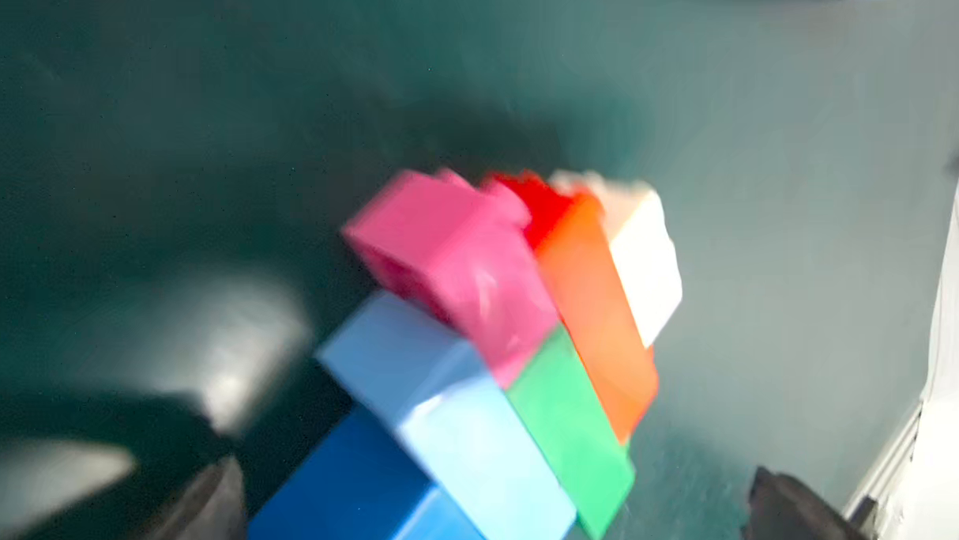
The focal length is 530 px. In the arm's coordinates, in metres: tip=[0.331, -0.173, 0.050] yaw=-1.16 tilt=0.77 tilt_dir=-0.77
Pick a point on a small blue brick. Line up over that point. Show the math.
Small blue brick: at (396, 358)
Going straight down, the gripper lands at: (480, 490)
Error right in the picture: about -0.008 m
Error up in the picture: about 0.023 m
Picture right, in the arm's axes = (cos(yaw), sin(yaw)) = (cos(-1.16), sin(-1.16)) = (0.399, -0.917)
Picture up, in the arm's axes = (-sin(yaw), cos(yaw)) = (0.917, 0.399)
Move = error right * picture right + error up * picture up = -0.008 * (0.399, -0.917) + 0.023 * (0.917, 0.399) = (0.018, 0.017) m
New position = tip + move = (0.331, -0.173) + (0.018, 0.017) = (0.349, -0.156) m
Distance to move = sqrt(0.018^2 + 0.017^2) = 0.025 m
Lined up to begin with (within 0.02 m)? 0.025 >= 0.02, so no
